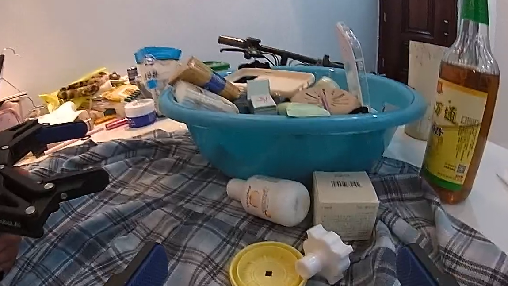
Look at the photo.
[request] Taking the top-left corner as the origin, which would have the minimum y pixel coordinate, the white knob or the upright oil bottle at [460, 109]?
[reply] The upright oil bottle
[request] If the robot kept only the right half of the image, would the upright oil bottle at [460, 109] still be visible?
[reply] Yes
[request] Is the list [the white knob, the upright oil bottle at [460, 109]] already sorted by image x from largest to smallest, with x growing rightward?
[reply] No
